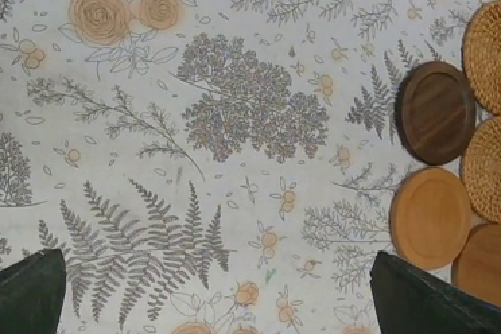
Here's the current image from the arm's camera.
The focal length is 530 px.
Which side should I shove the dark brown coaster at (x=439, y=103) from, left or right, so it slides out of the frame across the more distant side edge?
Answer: Right
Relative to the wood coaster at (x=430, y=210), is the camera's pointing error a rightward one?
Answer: No
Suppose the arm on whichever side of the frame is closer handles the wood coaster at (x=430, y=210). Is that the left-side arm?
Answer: No
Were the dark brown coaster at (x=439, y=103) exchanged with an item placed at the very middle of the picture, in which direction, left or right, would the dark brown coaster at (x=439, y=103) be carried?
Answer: Left
